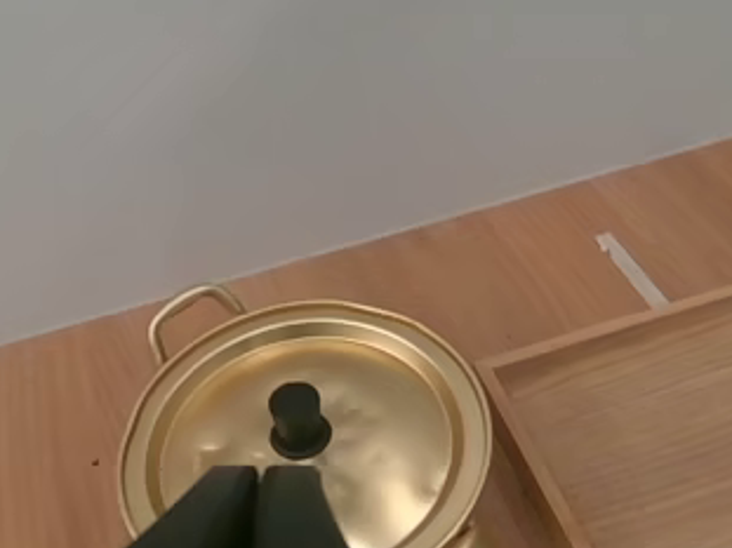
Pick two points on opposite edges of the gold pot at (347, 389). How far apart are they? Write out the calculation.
True size ≈ 16.7 cm
Opposite edges: (142, 400), (484, 480)
Size in pixels = √((484 - 142)² + (480 - 400)²) = 351 px
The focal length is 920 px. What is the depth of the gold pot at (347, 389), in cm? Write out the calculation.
Depth = focal length · true size / size in pixels = 920 · 16.7 / 351 = 43.8 cm
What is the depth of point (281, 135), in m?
0.555
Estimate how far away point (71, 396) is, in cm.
55.1
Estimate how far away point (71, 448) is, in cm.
52.3
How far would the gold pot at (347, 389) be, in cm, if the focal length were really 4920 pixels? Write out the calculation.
Depth = focal length · true size / size in pixels = 4920 · 16.7 / 351 = 234.1 cm
